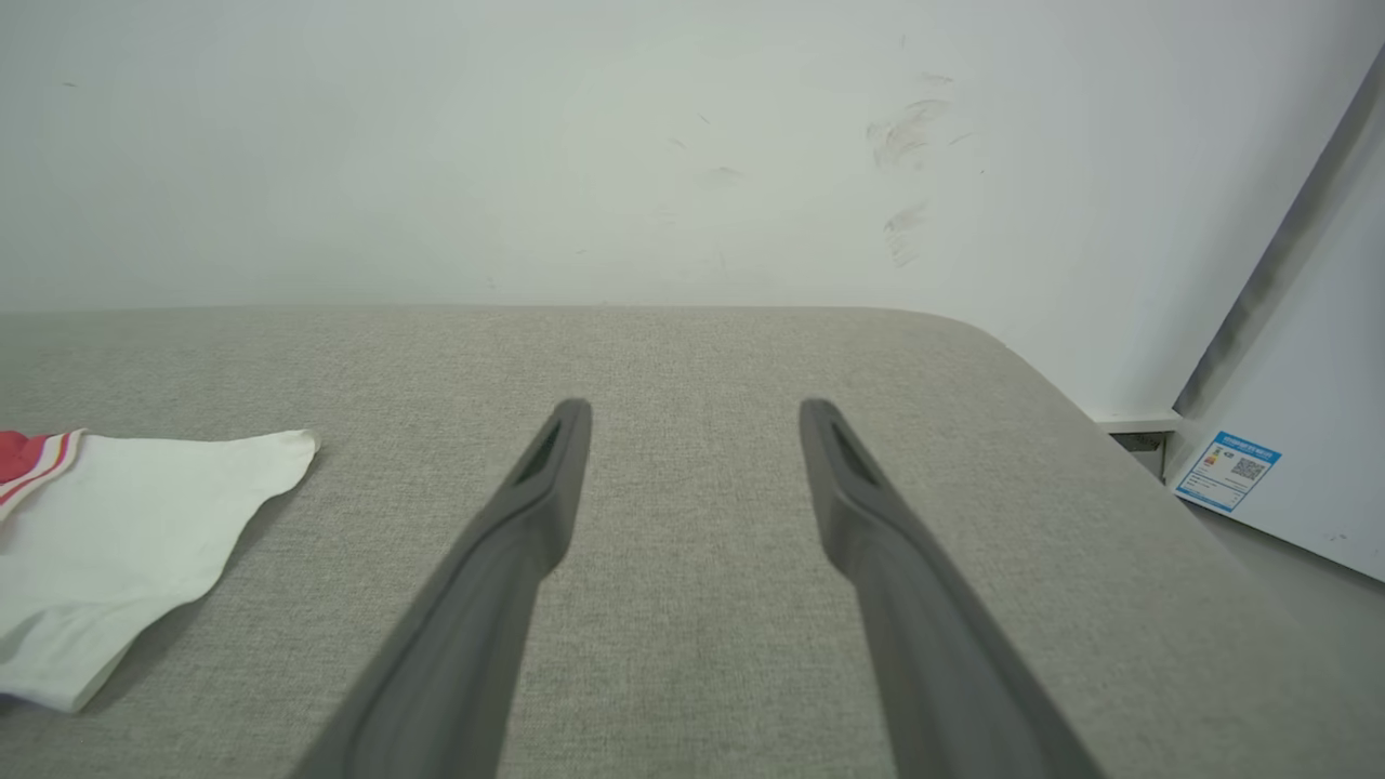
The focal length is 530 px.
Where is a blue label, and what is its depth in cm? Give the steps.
Position in the image: (1235, 470)
Edge pixels: (1203, 452), (1249, 490)
Size in the image = √((1249 − 1203)² + (490 − 452)²) = 60 px
True size ≈ 8.0 cm
Distance = focal length × true size ÷ size in the image = 530 × 8.0 ÷ 60 = 70.7 cm
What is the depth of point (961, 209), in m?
0.604
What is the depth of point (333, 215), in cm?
55.6
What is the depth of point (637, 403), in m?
0.304
